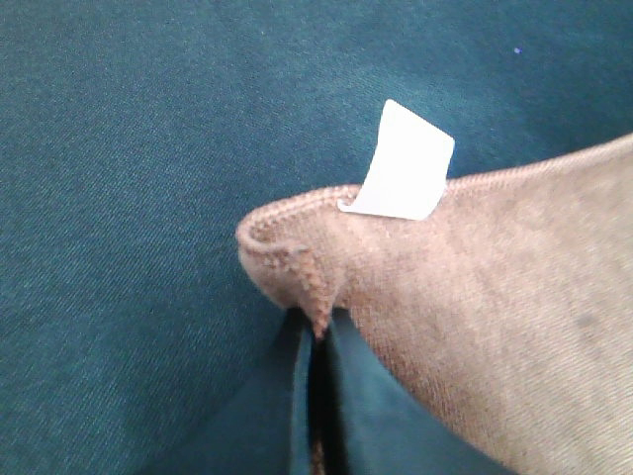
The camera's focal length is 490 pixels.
Determine whether pixel (51, 181) is positioned farther from the camera than pixel (255, 393). (yes/no)
Yes.
need distance pixel (59, 135) to pixel (240, 51)
Round it.
12cm.
If you measured straight from pixel (30, 126) to pixel (544, 85) with a ruler, what would you get? Round it.
31cm.
Give the depth of pixel (544, 85) relative to the camera. Round it.
30cm.
Find the distance between pixel (186, 290) and pixel (255, 393). Round it.
17cm.
Estimate the camera's range to pixel (240, 51). Round it.
32cm.
Which is nearer in depth, pixel (30, 126) or pixel (186, 290)?
Pixel (186, 290).
